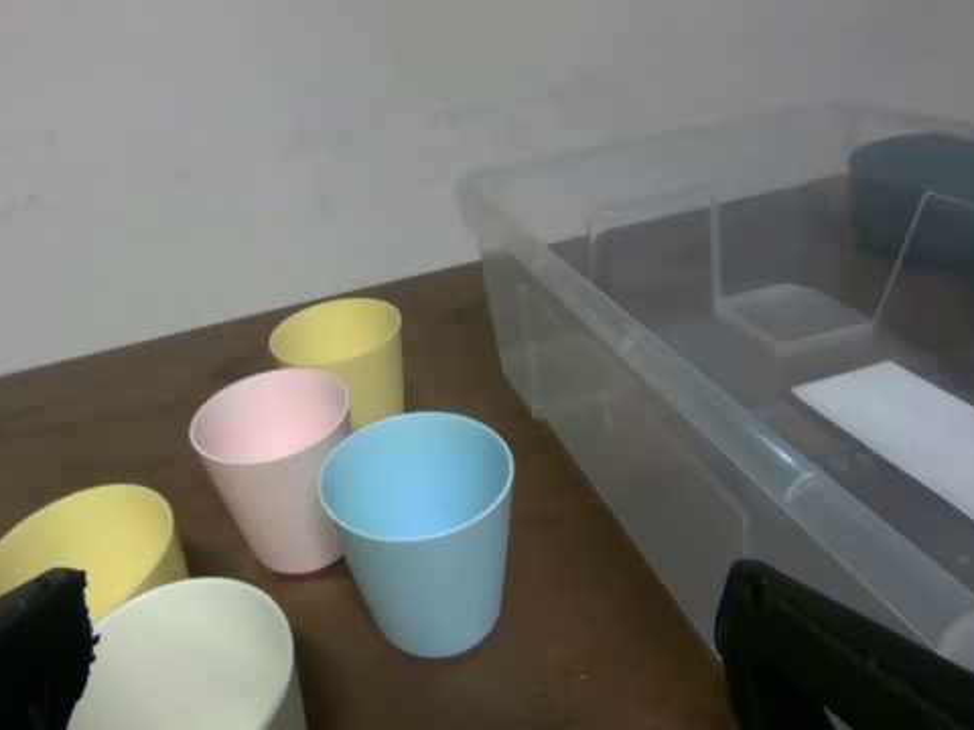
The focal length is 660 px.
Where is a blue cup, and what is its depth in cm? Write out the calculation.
Position in the image: (414, 489)
Edge pixels: (416, 414), (416, 653)
Span in the image = 653 - 414 = 239 px
Physical span ≈ 9.9 cm
Depth = focal length × physical span / span in the image = 660 × 9.9 / 239 = 27.3 cm
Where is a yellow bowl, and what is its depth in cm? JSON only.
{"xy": [104, 534], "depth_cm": 28.1}
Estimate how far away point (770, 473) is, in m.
0.164
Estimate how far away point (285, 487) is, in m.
0.287
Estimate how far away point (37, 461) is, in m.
0.449
